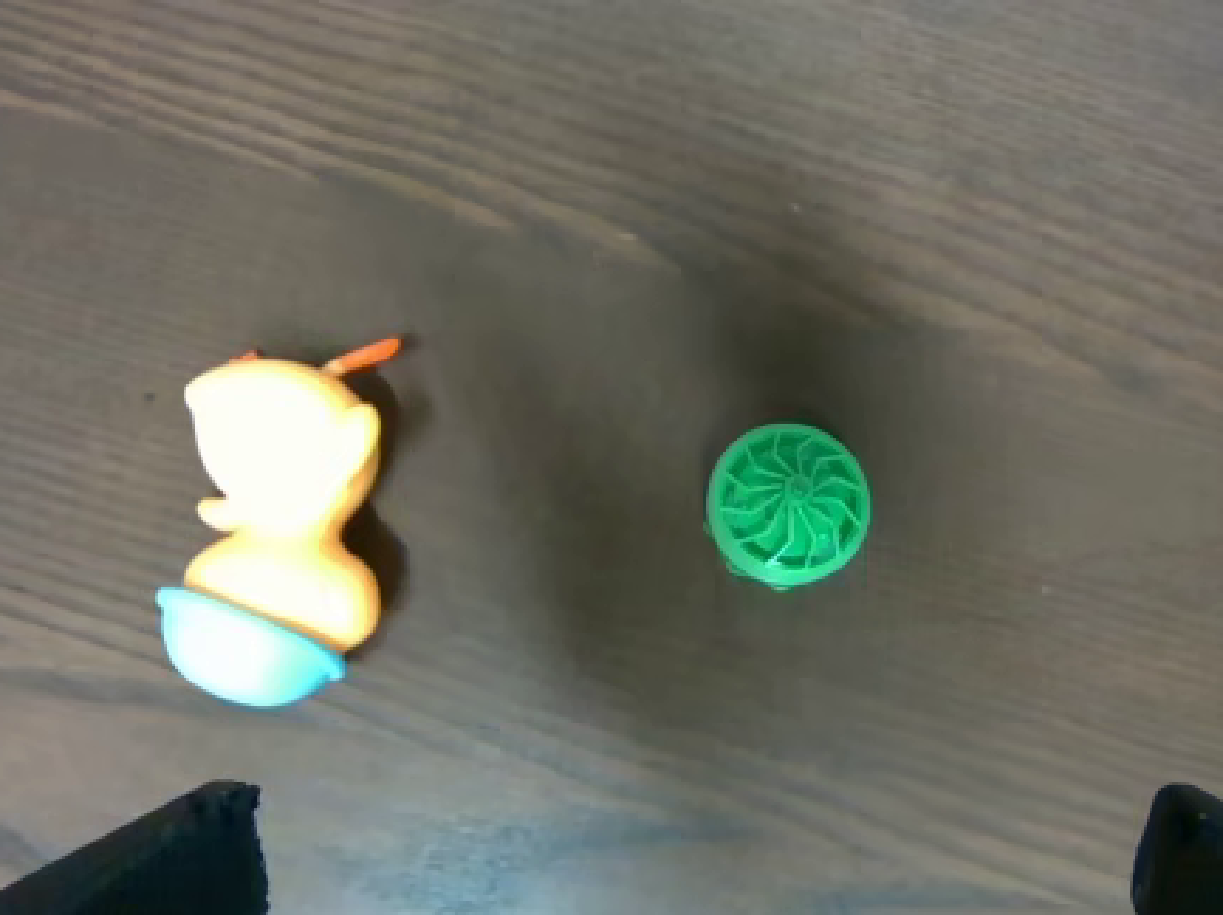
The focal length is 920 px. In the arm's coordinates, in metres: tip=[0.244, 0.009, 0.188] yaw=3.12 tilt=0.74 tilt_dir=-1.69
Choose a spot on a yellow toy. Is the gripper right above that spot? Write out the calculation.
Yellow toy: at (269, 611)
Spot straight below the gripper: (621, 794)
Offset right in the picture ~ -0.099 m
Offset up in the picture ~ 0.047 m
Picture right, in the arm's axes = (cos(yaw), sin(yaw)) = (cos(3.12), sin(3.12)) = (-1.000, 0.022)
Picture up, in the arm's axes = (-sin(yaw), cos(yaw)) = (-0.022, -1.000)
Move = offset right * picture right + offset up * picture up = -0.099 * (-1.000, 0.022) + 0.047 * (-0.022, -1.000) = (0.098, -0.049) m
Target = tip + move = (0.244, 0.009) + (0.098, -0.049) = (0.342, -0.040) m
Distance to move = sqrt(0.098**2 + (-0.049)**2) = 0.110 m
Lined up (within 0.02 m)? 0.110 >= 0.02, so no
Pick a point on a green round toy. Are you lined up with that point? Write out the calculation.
Green round toy: at (783, 489)
Spot straight below the gripper: (621, 794)
Offset right in the picture ~ 0.046 m
Offset up in the picture ~ 0.091 m
Picture right, in the arm's axes = (cos(yaw), sin(yaw)) = (cos(3.12), sin(3.12)) = (-1.000, 0.022)
Picture up, in the arm's axes = (-sin(yaw), cos(yaw)) = (-0.022, -1.000)
Move = offset right * picture right + offset up * picture up = 0.046 * (-1.000, 0.022) + 0.091 * (-0.022, -1.000) = (-0.048, -0.090) m
Target = tip + move = (0.244, 0.009) + (-0.048, -0.090) = (0.196, -0.081) m
Distance to move = sqrt((-0.048)**2 + (-0.090)**2) = 0.102 m
Lined up (within 0.02 m)? 0.102 >= 0.02, so no
